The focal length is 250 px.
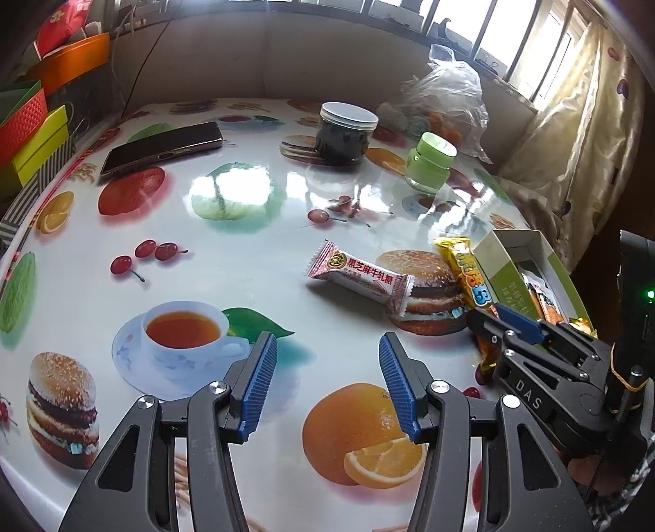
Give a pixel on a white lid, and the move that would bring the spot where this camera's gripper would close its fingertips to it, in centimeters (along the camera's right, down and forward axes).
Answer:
(349,114), offset (2.8, -22.0, 11.8)

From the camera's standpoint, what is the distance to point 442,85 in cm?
31.5

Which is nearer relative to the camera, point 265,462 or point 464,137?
point 265,462

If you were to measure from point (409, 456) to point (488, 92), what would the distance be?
0.755m

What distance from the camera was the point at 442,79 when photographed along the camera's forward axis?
1.000ft

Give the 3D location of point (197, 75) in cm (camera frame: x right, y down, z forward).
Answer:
(-25.2, -39.1, 32.9)

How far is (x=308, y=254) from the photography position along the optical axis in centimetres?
19.1

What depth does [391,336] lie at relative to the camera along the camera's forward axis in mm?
111

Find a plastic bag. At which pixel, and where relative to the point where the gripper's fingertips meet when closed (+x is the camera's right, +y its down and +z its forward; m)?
[446,94], offset (0.215, -0.354, 0.192)

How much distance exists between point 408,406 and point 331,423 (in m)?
0.073

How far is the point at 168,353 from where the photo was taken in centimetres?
12.6

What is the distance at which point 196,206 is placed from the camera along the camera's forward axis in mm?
197

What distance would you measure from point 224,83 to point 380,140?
334 millimetres

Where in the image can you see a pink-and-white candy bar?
[360,278]

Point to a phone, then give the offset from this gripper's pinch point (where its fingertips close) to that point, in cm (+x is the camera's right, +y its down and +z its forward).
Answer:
(164,147), offset (-19.3, -18.7, 9.7)

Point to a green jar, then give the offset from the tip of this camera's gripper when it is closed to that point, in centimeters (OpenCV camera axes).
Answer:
[430, 163], offset (12.4, -16.6, 12.8)

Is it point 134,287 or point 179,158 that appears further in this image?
point 179,158

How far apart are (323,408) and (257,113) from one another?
1.355ft

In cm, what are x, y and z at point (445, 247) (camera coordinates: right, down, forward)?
(11.2, -2.6, 21.6)

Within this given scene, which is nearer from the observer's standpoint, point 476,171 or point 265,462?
point 265,462

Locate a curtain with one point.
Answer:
[573, 135]

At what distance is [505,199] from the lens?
0.357m

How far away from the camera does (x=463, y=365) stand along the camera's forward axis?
163 millimetres
